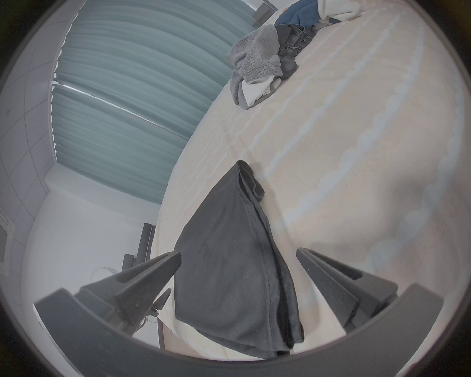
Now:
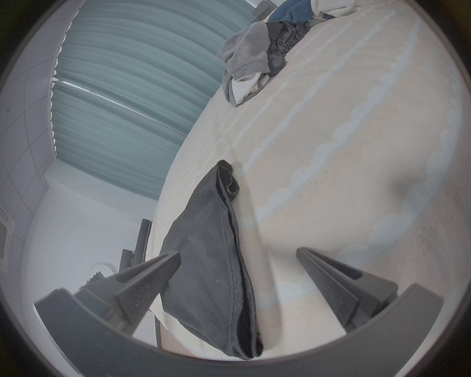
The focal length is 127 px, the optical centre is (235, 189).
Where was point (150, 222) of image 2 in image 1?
[152, 226]
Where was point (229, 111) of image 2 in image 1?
[239, 113]
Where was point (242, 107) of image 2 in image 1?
[254, 109]
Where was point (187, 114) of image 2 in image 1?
[189, 118]
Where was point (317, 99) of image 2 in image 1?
[337, 105]
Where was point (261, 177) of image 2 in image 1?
[287, 180]
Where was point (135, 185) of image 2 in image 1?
[137, 188]
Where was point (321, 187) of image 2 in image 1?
[351, 189]
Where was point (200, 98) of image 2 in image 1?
[202, 101]
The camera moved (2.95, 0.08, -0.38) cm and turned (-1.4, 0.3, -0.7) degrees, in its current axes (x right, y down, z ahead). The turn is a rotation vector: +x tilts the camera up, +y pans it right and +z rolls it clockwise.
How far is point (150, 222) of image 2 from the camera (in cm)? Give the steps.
In image 1: (152, 226)
Lens distortion: too large to triangulate
Depth ≈ 213.8 cm
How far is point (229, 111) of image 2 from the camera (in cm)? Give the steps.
In image 1: (239, 113)
Lens distortion: too large to triangulate
Depth ≈ 34.1 cm
